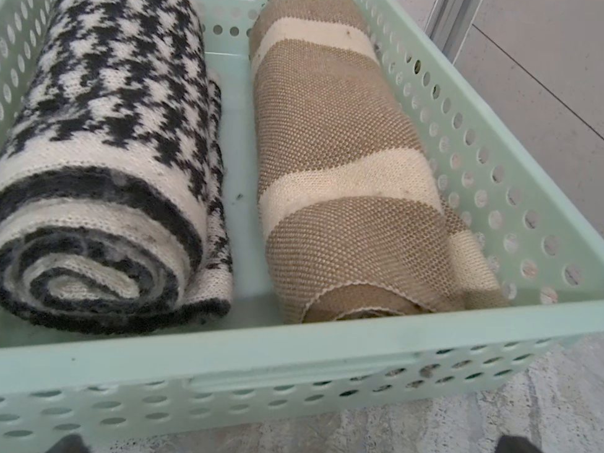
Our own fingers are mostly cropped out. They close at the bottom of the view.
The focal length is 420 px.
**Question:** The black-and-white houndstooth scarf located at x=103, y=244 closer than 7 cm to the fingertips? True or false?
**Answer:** false

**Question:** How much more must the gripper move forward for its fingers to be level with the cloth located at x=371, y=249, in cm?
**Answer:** around 8 cm

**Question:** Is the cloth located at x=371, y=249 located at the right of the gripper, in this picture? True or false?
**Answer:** true

